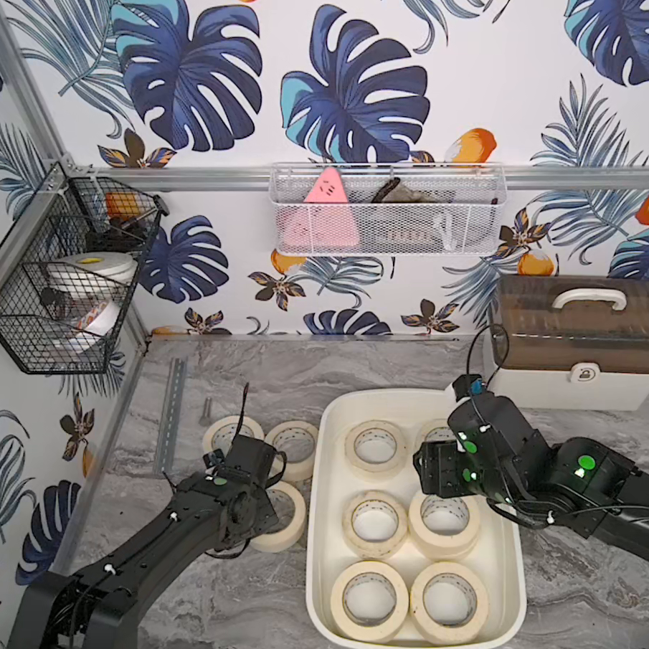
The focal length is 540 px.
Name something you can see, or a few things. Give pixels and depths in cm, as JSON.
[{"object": "pink triangular object", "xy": [325, 220], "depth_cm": 88.6}, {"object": "black wire basket", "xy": [58, 288], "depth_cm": 82.4}, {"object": "white object in basket", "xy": [82, 287], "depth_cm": 82.2}, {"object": "brown lidded storage box", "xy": [587, 343], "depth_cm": 97.0}]
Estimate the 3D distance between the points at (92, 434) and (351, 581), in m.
0.626
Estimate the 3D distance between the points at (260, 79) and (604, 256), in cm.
72.9
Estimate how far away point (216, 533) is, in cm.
60.3
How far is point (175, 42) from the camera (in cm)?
79.6
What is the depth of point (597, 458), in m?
0.498
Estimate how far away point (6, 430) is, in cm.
82.4
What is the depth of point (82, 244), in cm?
94.4
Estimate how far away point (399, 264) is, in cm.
112.3
